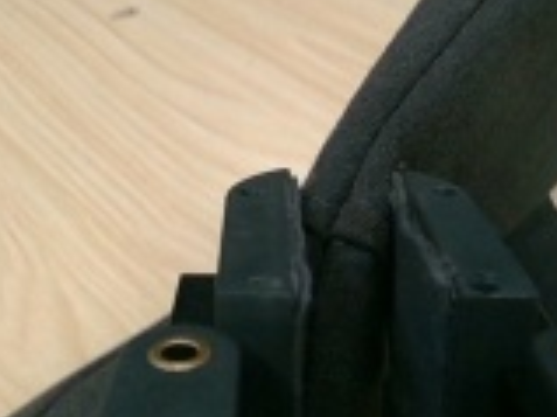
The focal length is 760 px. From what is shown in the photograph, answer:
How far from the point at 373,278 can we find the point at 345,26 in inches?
11.41

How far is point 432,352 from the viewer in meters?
0.080

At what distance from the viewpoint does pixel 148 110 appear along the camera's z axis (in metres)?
0.353

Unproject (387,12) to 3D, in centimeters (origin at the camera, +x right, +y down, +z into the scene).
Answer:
(5.4, -9.7, 37.5)

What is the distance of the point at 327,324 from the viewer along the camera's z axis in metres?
0.099

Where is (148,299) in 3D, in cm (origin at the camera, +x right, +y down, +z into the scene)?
(-4.9, 3.4, 28.7)

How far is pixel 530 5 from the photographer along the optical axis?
126mm

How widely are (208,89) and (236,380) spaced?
299 millimetres

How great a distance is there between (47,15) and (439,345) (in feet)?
1.255

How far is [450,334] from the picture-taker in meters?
0.076

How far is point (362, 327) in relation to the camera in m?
0.100

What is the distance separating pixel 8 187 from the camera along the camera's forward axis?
0.333 meters

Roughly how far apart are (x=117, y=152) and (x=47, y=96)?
0.194ft

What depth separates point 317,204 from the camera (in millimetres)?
107

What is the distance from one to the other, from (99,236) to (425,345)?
243 mm

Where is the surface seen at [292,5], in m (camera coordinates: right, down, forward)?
(0.007, -0.104, 0.388)

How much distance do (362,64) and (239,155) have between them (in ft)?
0.247

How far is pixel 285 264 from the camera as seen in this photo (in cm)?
8.1
